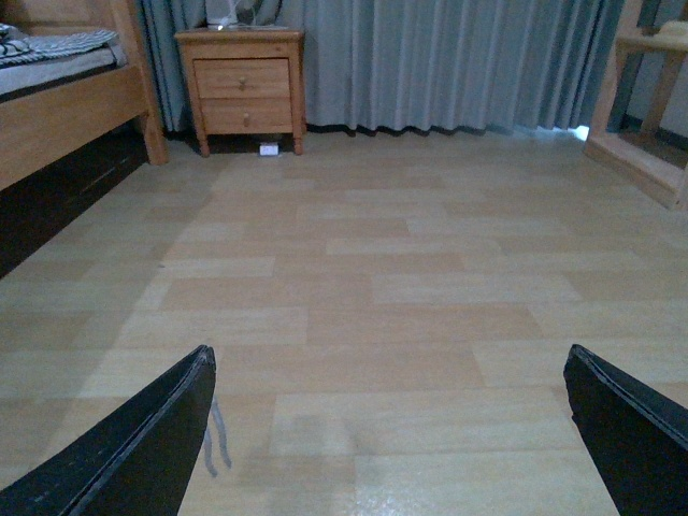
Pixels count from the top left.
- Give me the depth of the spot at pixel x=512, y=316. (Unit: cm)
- Approx. 95.1 centimetres.
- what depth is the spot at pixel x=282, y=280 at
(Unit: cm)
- Approx. 108.3 centimetres.
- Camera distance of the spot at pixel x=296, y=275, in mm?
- Approx. 1098 millimetres.
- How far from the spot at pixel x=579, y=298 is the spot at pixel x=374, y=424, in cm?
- Approx. 62.5 centimetres.
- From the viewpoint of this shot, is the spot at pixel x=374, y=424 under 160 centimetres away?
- Yes.
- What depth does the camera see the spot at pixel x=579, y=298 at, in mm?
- Approx. 1013 millimetres.
